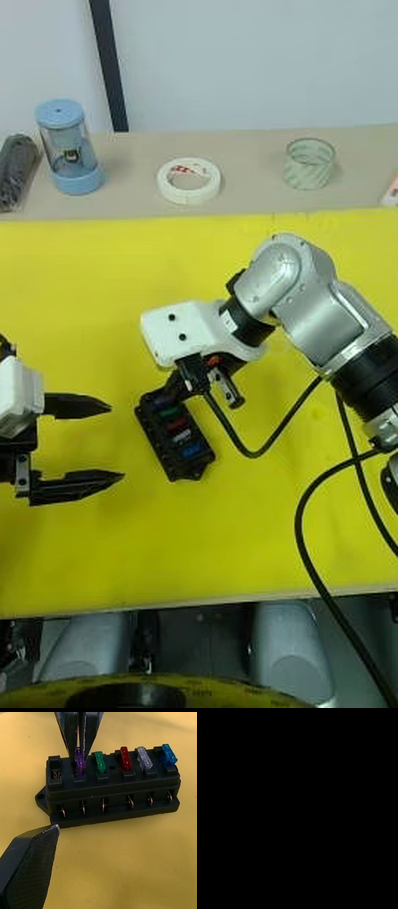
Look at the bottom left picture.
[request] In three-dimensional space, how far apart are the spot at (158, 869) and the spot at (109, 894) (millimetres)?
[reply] Roughly 35 millimetres
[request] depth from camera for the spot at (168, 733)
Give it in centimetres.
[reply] Roughly 22.4 centimetres
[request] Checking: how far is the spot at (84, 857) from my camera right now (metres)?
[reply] Roughly 0.137 metres
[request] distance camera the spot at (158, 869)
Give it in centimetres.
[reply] Roughly 13.0 centimetres
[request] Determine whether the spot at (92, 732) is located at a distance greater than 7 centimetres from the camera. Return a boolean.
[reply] True
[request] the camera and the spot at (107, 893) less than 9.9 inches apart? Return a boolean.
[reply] True
